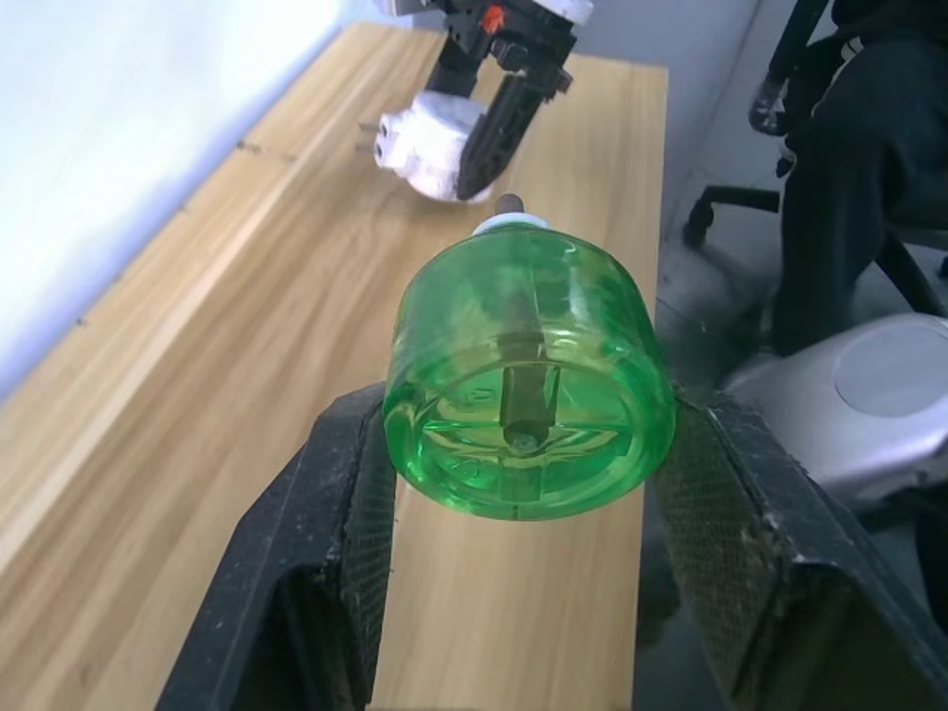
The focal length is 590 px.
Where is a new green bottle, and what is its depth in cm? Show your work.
Position in the image: (531, 403)
Endpoints: (390, 366), (662, 366)
Size in pixels = 662 - 390 = 272 px
True size ≈ 3.7 cm
Depth = focal length * true size / size in pixels = 590 * 3.7 / 272 = 8.0 cm
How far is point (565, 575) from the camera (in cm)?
22.8
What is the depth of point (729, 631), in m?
0.07
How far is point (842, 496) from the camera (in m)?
0.34
